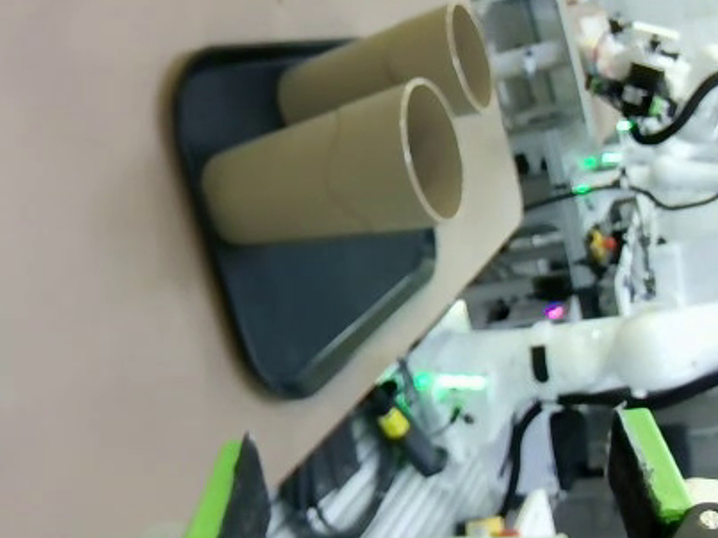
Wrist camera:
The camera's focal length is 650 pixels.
The real width of the cup at x=375, y=164 is roughly 7.2 cm.
The estimated length of the cup at x=375, y=164 is 16.6 cm.
When the cup at x=375, y=164 and the black tray at x=307, y=301 are compared by distance to the camera, the closer is the cup.
The 3D distance between the black tray at x=307, y=301 and the cup at x=375, y=164 comes to 19.6 cm.
